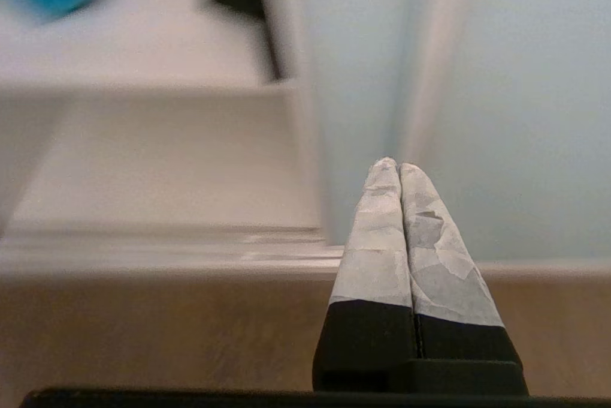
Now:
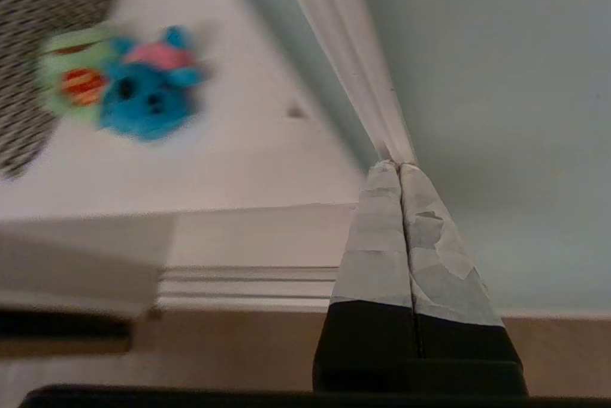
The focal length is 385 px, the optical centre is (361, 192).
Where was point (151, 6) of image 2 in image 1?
out of view
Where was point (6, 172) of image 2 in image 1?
out of view
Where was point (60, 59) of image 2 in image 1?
out of view
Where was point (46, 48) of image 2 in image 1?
out of view
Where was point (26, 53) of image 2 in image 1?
out of view
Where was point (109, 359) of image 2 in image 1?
out of view
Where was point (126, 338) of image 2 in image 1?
out of view
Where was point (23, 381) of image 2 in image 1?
out of view
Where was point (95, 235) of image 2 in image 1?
out of view
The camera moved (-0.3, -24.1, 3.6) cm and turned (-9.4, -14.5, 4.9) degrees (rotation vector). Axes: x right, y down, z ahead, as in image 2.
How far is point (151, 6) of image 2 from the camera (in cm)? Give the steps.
Same point in image 1: out of view, so can't triangulate
Estimated depth ≈ 75.4 cm
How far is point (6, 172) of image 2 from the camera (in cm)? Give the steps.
Same point in image 1: out of view, so can't triangulate
Estimated depth ≈ 64.7 cm
